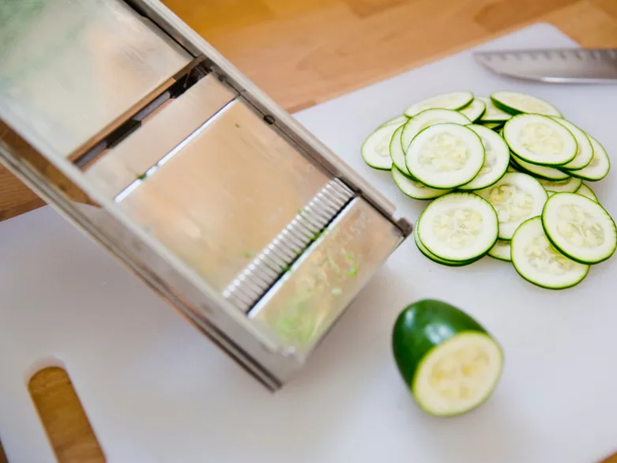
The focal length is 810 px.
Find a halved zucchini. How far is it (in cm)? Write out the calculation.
Pixel: (445, 358)
Edge pixels: (406, 307), (480, 404)
Span in the image = √((480 − 406)² + (404 − 307)²) = 122 px
Real span ≈ 6.2 cm
Depth = focal length × real span ÷ span in the image = 810 × 6.2 ÷ 122 = 41.2 cm
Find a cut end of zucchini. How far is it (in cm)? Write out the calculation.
Pixel: (458, 374)
Edge pixels: (419, 405), (496, 344)
Span in the image = √((496 − 419)² + (405 − 344)²) = 98 px
Real span ≈ 5.0 cm
Depth = focal length × real span ÷ span in the image = 810 × 5.0 ÷ 98 = 41.3 cm
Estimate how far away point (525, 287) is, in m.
0.485
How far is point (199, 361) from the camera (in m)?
0.456
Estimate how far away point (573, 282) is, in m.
0.477
